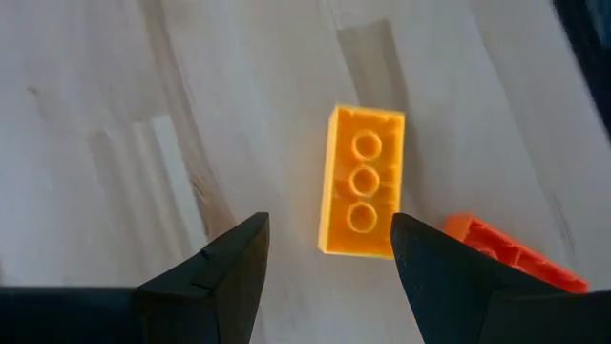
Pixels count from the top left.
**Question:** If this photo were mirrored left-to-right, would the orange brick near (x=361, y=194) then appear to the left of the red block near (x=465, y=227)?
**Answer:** no

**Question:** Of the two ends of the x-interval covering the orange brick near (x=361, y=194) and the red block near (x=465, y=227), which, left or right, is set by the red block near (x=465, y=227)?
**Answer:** right

